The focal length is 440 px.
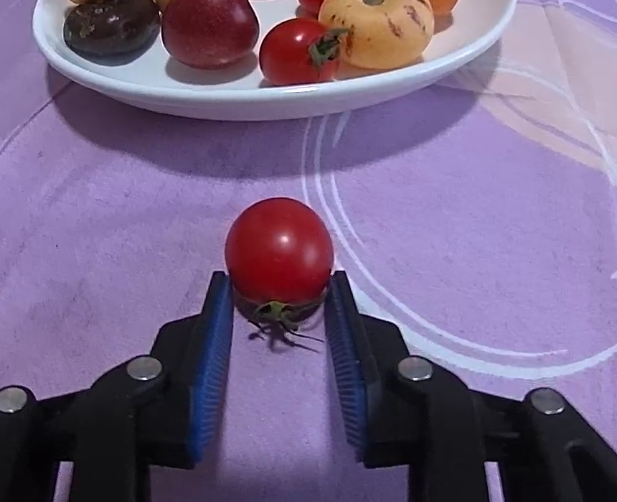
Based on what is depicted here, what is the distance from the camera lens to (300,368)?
125 mm

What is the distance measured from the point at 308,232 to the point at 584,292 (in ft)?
0.332

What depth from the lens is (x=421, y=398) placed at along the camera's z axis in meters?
0.076

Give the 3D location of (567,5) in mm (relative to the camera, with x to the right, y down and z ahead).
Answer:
(190, -163, 237)

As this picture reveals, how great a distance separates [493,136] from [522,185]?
0.027 m

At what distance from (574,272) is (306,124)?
0.117 metres

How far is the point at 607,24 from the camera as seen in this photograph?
228 mm

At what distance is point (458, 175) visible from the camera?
0.521 feet

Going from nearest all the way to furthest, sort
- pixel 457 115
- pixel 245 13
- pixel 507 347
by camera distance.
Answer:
pixel 507 347 < pixel 245 13 < pixel 457 115

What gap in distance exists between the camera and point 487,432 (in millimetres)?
72

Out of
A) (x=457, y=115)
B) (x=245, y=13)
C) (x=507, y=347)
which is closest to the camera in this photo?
(x=507, y=347)

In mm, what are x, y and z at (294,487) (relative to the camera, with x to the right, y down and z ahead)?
(-3, 65, 108)

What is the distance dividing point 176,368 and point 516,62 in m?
0.211

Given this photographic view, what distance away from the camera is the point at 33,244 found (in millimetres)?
142

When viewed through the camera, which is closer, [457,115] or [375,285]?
[375,285]

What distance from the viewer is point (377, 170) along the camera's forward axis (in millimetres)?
160

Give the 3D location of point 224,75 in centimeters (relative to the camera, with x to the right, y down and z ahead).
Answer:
(-3.6, -7.4, 17.3)

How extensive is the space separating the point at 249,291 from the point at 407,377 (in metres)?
0.054

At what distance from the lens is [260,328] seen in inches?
5.14

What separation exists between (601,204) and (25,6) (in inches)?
14.87

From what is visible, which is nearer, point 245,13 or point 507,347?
point 507,347

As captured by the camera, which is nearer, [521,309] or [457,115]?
[521,309]

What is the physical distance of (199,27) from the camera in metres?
0.153
